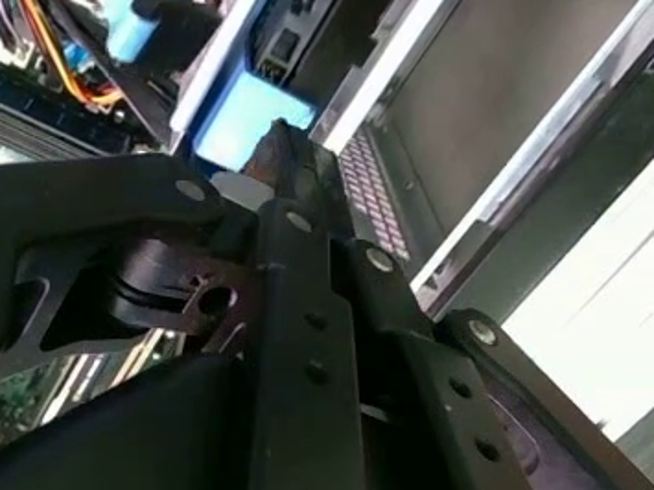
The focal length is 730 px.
Q1. Given the point at x=266, y=325 and the point at x=619, y=341, return the one farther from the camera.
A1. the point at x=619, y=341

Q2. distance camera the point at x=433, y=336
Give it in cm.
A2. 12 centimetres

Q3. Pick the nearer of the point at x=67, y=487 and the point at x=251, y=334.
A3. the point at x=67, y=487

Q4. Is the separation between the point at x=634, y=476 and the camera under 24 centimetres?
A4. yes

